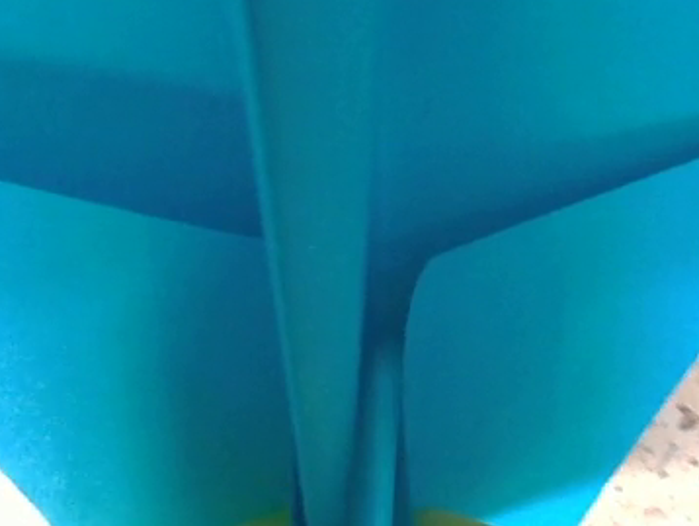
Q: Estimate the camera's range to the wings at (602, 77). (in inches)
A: 3.2 inches.
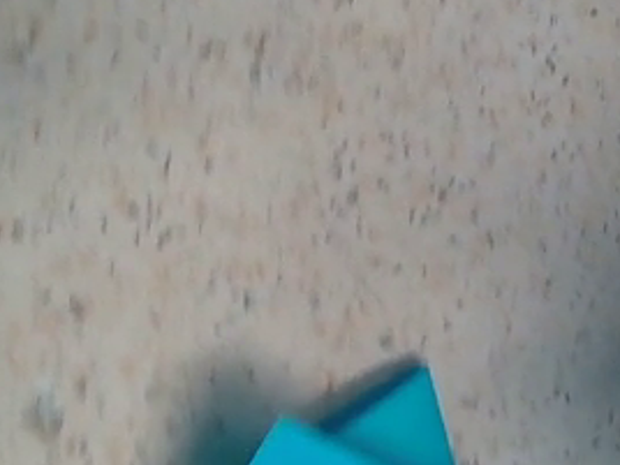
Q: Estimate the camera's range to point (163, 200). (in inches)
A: 7.1 inches.
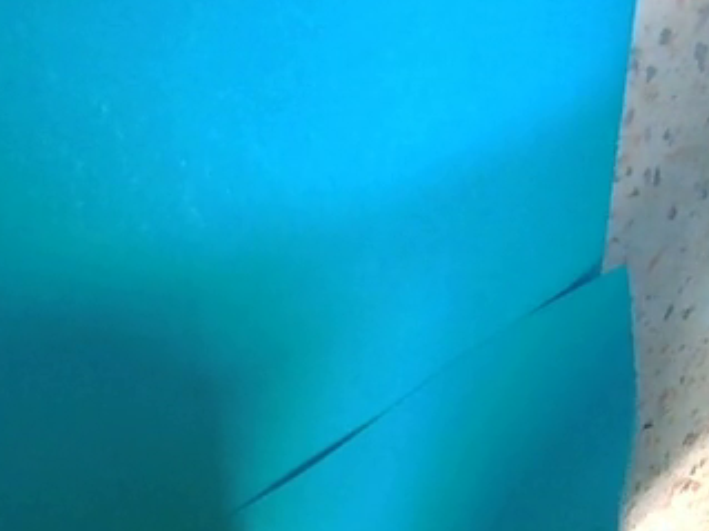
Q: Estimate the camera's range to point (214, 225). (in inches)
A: 2.7 inches.
